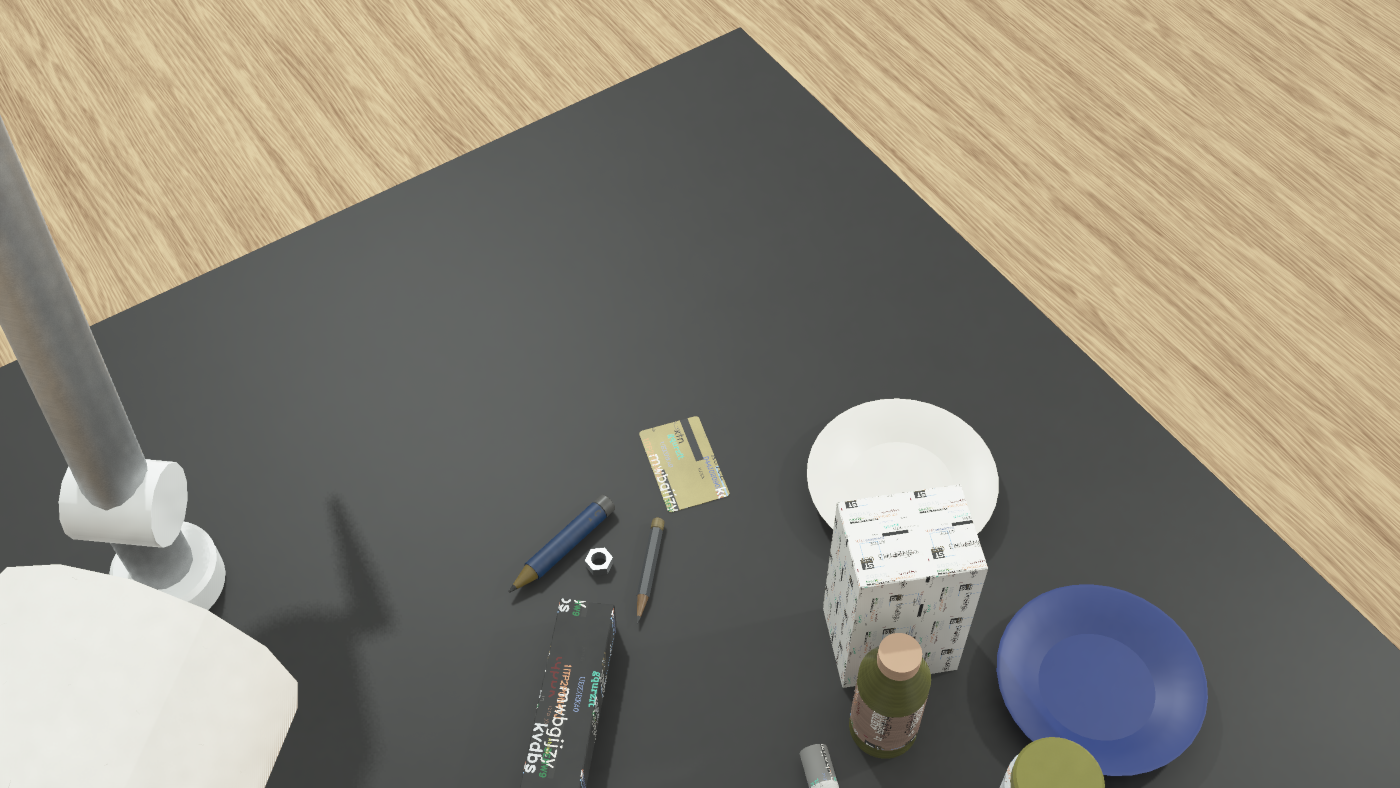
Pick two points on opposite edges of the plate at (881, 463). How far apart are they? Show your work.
Actual span ≈ 15.6 cm
Edges: (808, 461), (996, 468)
Apparent span = √((996 − 808)² + (468 − 461)²) = 188 px
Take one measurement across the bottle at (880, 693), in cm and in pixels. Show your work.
Actual span ≈ 4.9 cm
Edges: (856, 687), (925, 704)
Apparent span = √((925 − 856)² + (704 − 687)²) = 71 px
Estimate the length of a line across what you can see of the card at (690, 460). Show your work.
Actual span ≈ 5.3 cm
Edges: (654, 474), (712, 453)
Apparent span = √((712 − 654)² + (474 − 453)²) = 62 px
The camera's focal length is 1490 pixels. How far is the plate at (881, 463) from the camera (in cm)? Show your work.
Depth = focal length × actual span ÷ apparent span = 1490 × 15.6 ÷ 188 = 123.6 cm
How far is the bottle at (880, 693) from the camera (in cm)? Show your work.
Depth = focal length × actual span ÷ apparent span = 1490 × 4.9 ÷ 71 = 102.8 cm
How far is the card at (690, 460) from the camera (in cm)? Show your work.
Depth = focal length × actual span ÷ apparent span = 1490 × 5.3 ÷ 62 = 127.4 cm
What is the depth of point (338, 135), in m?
2.715
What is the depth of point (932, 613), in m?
1.067
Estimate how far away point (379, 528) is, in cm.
123.0
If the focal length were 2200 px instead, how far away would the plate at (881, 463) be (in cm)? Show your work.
Depth = focal length × actual span ÷ apparent span = 2200 × 15.6 ÷ 188 = 182.6 cm
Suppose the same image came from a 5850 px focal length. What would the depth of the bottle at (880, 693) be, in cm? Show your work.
Depth = focal length × actual span ÷ apparent span = 5850 × 4.9 ÷ 71 = 403.7 cm
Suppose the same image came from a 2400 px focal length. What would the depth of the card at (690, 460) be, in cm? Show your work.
Depth = focal length × actual span ÷ apparent span = 2400 × 5.3 ÷ 62 = 205.2 cm
